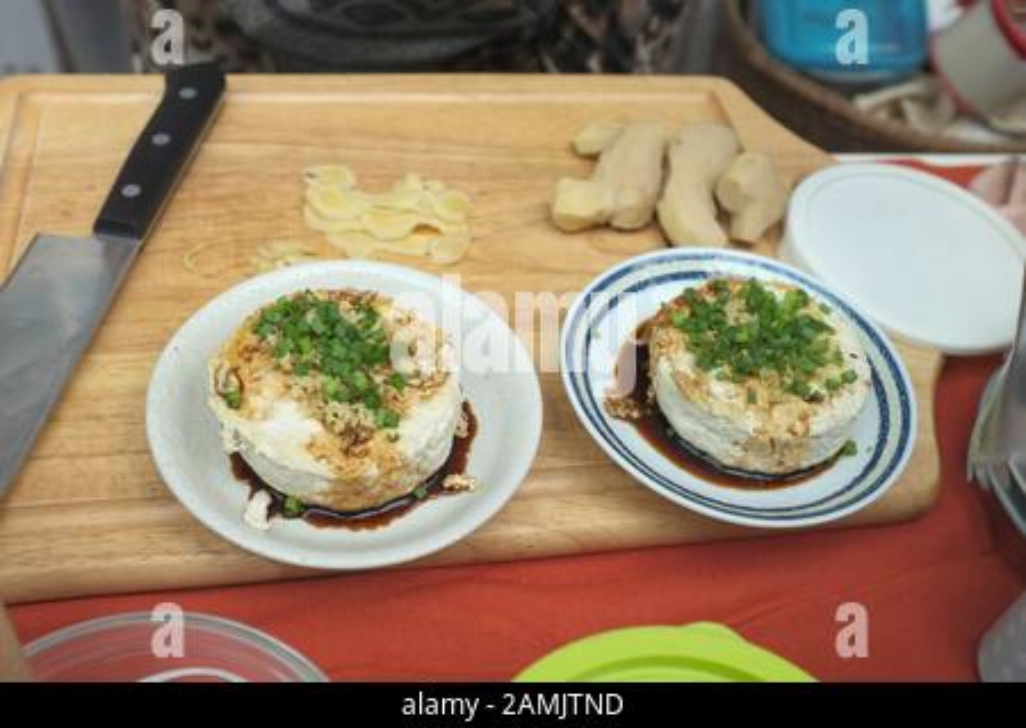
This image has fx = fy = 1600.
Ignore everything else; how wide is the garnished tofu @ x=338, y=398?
104 millimeters, roughly.
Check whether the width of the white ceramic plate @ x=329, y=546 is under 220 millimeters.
yes
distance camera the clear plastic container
I'd estimate 609 millimeters.
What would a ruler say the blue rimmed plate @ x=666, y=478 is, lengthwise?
Looks like 163 millimeters.
